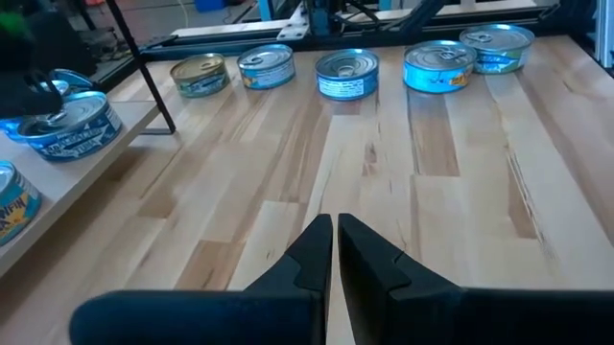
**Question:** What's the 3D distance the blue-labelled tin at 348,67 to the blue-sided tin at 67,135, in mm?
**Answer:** approx. 322 mm

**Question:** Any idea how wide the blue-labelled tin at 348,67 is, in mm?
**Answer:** approx. 78 mm

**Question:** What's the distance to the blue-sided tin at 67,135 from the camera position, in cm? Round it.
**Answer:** approx. 29 cm

